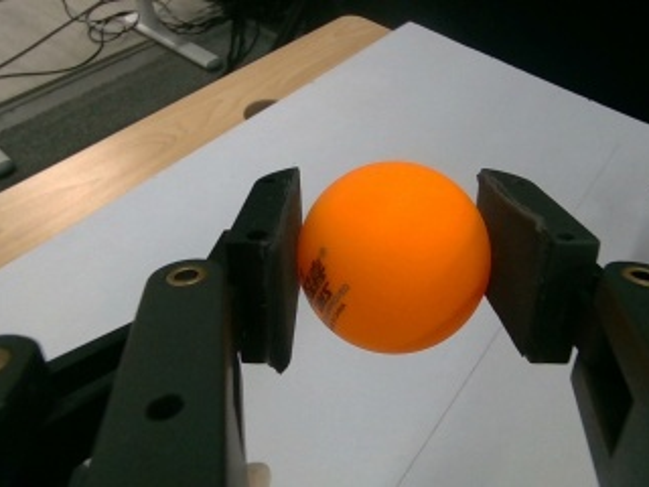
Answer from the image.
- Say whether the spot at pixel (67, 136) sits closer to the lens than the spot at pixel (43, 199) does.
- Nope
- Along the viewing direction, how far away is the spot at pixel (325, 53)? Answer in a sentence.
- In this image, the depth of the spot at pixel (325, 53) is roughly 0.567 metres.
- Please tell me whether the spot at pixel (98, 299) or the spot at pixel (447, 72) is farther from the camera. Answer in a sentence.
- Measured from the camera, the farther of the spot at pixel (98, 299) and the spot at pixel (447, 72) is the spot at pixel (447, 72).
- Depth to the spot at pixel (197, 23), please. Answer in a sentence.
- The distance between the lens and the spot at pixel (197, 23) is 1.978 metres.
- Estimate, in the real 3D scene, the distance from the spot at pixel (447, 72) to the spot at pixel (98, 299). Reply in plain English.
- Straight-line distance, the spot at pixel (447, 72) to the spot at pixel (98, 299): 0.428 metres.
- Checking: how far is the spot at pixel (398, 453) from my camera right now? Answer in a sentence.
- The camera sees the spot at pixel (398, 453) at a depth of 0.250 metres.
